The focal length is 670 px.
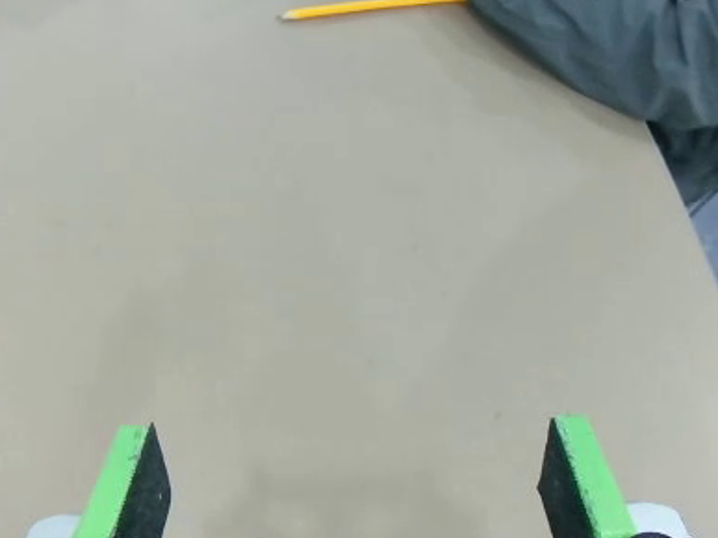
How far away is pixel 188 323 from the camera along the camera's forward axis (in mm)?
426

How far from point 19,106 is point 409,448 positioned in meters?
0.384

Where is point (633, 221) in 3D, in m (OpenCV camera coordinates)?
(0.209, -0.035, 0.484)

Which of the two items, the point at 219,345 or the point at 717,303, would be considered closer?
the point at 219,345

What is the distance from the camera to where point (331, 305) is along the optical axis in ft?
1.441

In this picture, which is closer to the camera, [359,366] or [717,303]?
[359,366]

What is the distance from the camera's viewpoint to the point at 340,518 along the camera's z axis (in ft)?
1.285

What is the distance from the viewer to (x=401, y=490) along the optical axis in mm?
401

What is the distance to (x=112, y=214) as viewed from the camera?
17.58 inches

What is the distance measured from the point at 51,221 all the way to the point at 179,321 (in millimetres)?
122

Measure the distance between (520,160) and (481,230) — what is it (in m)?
0.069

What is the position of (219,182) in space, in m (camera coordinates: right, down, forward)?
(-0.097, -0.060, 0.463)

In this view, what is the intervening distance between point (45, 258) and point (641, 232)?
433 mm

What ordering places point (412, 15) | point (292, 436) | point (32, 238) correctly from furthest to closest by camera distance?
1. point (412, 15)
2. point (32, 238)
3. point (292, 436)

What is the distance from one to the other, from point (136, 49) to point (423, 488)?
390 millimetres

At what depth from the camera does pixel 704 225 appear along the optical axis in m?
1.524

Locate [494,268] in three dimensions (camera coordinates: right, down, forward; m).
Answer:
(0.093, 0.000, 0.460)

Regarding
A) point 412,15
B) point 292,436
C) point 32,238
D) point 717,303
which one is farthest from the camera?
point 412,15

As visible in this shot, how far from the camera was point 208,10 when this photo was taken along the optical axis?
1.695 ft

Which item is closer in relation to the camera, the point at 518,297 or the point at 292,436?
the point at 292,436

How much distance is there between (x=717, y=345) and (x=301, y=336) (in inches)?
12.06

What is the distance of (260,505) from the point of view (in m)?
0.390

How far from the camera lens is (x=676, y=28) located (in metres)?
0.445
